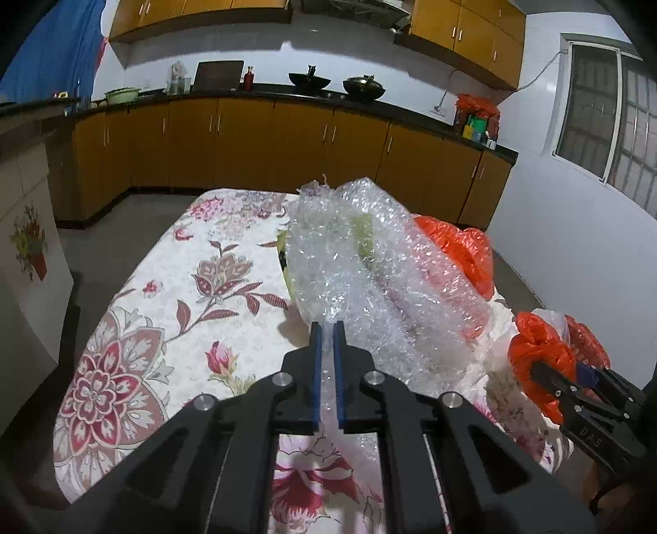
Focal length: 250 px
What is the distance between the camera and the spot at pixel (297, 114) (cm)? 136.1cm.
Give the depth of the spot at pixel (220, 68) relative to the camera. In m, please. 1.447m.
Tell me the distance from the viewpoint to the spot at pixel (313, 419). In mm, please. 62mm.
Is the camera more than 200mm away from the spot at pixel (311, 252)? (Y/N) N.
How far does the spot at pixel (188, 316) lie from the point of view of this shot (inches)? 8.8in.
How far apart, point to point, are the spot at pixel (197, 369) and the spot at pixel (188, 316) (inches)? 2.5in.
